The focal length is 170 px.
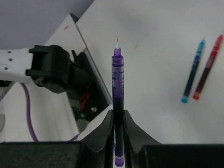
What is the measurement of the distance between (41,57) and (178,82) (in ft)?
0.872

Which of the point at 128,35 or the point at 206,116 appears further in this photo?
the point at 128,35

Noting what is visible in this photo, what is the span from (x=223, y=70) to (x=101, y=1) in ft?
1.323

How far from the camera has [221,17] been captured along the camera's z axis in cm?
27.8

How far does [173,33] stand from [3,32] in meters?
0.531

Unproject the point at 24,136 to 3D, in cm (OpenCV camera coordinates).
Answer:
(-30.3, 18.0, 57.3)

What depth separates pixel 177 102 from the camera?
11.25 inches

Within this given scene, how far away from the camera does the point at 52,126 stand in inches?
19.20

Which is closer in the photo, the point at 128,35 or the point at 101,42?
the point at 128,35

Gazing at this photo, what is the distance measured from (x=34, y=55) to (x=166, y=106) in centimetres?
26.9

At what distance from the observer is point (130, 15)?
420 mm

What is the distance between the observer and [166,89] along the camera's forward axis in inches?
12.03

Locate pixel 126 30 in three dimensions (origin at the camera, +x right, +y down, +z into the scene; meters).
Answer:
(0.035, -0.132, 0.414)

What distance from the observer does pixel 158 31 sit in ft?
1.160

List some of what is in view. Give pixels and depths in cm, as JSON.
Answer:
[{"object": "purple pen", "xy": [117, 88], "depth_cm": 13.4}]

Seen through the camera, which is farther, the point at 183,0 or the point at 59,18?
the point at 59,18

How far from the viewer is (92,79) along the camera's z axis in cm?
42.2

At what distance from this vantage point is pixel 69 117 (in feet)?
1.489
